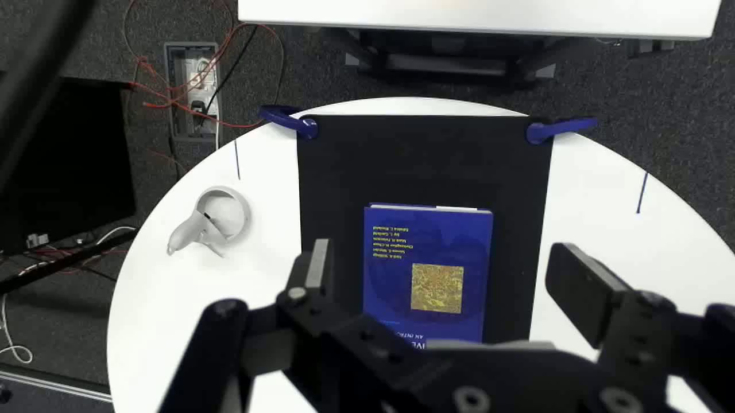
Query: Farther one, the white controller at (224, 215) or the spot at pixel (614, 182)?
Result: The white controller at (224, 215).
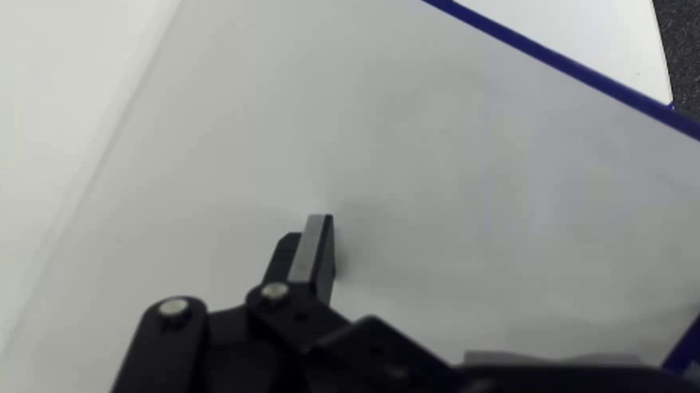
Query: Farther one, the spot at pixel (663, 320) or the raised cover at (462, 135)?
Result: The raised cover at (462, 135).
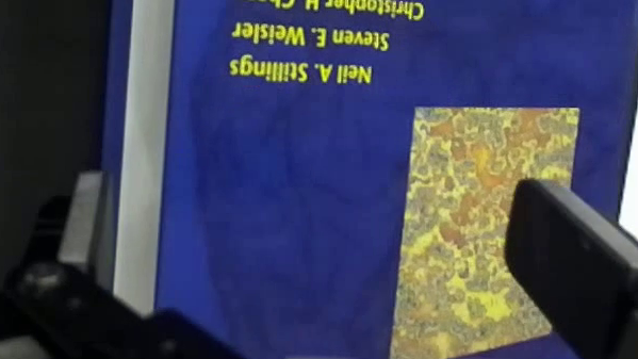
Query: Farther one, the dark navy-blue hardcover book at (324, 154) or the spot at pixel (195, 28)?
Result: The dark navy-blue hardcover book at (324, 154).
